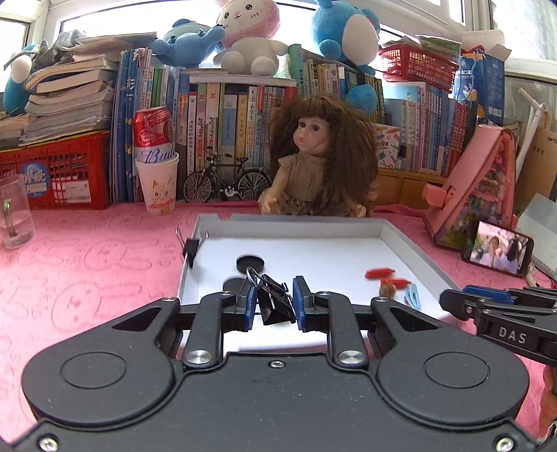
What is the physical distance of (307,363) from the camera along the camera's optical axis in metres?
0.059

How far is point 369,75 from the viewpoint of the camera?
1.666ft

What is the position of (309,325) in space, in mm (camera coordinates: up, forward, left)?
(-43, 99, -13)

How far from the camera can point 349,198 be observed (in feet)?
1.394

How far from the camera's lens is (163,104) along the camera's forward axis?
41.9 centimetres

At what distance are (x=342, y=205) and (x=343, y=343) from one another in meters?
0.380

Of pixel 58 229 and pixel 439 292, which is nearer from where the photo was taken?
pixel 439 292

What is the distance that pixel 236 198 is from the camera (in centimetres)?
50.1

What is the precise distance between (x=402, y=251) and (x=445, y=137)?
0.443 meters

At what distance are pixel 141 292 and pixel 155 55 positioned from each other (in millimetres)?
447

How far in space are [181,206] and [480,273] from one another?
0.555m

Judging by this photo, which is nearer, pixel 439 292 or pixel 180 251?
pixel 439 292

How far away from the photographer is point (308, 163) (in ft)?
1.415

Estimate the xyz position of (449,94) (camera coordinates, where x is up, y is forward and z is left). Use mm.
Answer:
(351, 546, -483)

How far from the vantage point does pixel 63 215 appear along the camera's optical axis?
0.371 metres

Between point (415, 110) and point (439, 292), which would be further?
point (415, 110)

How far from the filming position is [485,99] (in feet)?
1.669

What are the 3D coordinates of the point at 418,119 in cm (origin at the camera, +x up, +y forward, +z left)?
(23.6, 51.9, -33.6)

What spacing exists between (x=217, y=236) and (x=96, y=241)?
18.8 cm

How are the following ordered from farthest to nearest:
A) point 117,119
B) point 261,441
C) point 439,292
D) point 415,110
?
point 415,110
point 117,119
point 439,292
point 261,441

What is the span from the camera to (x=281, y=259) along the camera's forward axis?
33.5 centimetres

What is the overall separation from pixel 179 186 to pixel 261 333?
368mm

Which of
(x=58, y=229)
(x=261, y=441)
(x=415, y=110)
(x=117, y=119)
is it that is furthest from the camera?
(x=415, y=110)
